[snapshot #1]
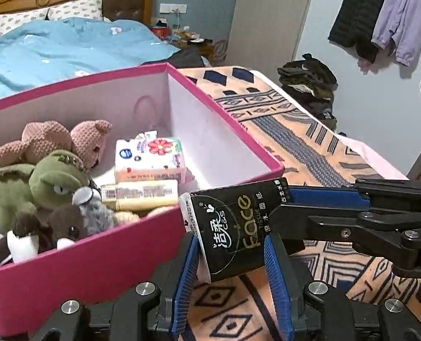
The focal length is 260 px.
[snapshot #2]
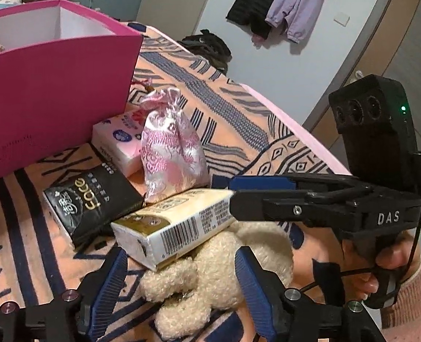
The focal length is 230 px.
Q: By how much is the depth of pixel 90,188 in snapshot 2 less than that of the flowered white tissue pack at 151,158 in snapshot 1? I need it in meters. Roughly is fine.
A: 0.11 m
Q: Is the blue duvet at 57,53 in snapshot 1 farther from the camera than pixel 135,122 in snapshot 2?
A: Yes
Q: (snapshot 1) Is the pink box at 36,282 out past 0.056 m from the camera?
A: Yes
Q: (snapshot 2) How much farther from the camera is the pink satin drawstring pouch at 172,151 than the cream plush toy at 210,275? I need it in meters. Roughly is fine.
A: 0.04 m
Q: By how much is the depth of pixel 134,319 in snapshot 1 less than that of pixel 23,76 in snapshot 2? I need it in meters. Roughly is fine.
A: 0.03 m
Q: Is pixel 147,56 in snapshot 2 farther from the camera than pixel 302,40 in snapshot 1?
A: No
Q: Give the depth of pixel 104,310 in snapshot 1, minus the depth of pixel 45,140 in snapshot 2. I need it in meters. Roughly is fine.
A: -0.08 m
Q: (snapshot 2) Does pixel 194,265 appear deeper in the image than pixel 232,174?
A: No
